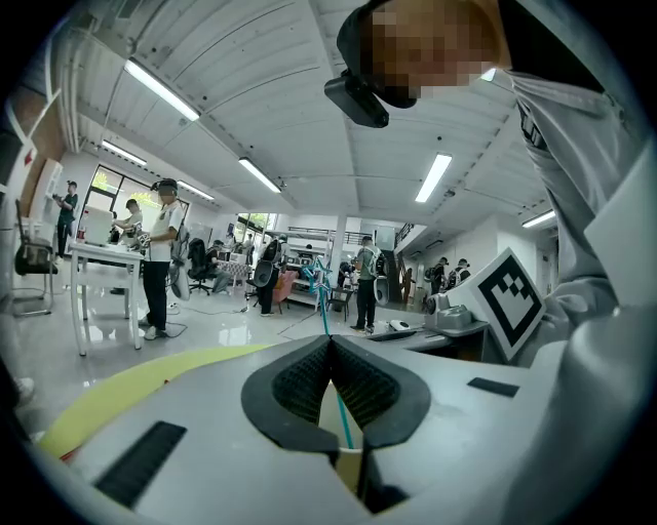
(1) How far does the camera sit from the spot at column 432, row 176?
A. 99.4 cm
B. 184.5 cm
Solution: B
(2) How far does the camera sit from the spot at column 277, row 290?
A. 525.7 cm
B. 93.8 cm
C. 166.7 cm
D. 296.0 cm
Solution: D
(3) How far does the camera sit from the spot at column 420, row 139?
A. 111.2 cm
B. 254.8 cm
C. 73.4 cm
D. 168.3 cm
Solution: D
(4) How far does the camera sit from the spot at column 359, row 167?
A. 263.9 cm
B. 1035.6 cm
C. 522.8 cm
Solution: A
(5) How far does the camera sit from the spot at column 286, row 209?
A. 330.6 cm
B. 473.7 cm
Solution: B
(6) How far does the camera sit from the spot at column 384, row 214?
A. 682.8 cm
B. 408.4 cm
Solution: B
